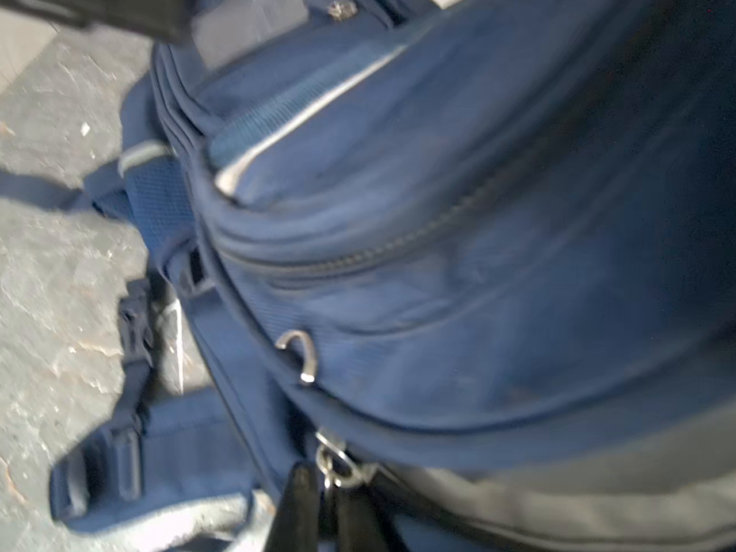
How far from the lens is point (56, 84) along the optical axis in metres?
0.35

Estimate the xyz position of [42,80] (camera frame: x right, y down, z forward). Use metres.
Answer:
(-0.338, -0.191, 0.360)

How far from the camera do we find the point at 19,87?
36.5cm

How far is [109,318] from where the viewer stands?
259 millimetres

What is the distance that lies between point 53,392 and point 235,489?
15.7 cm

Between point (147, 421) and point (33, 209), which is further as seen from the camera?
point (33, 209)

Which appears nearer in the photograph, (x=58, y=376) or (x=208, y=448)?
(x=208, y=448)

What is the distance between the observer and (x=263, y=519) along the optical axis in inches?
8.00

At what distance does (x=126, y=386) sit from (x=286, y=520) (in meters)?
0.20

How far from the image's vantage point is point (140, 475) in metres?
0.20

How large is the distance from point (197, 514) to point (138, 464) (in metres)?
0.04

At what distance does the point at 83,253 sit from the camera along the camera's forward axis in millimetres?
280

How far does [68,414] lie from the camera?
242 millimetres

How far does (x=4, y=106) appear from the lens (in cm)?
35.9

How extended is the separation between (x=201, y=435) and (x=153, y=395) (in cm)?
4.9

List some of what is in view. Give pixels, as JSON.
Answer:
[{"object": "metal zip ring", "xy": [336, 463]}]

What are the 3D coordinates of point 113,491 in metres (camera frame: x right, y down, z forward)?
(-0.141, 0.111, 0.204)

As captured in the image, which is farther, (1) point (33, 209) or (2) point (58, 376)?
(1) point (33, 209)
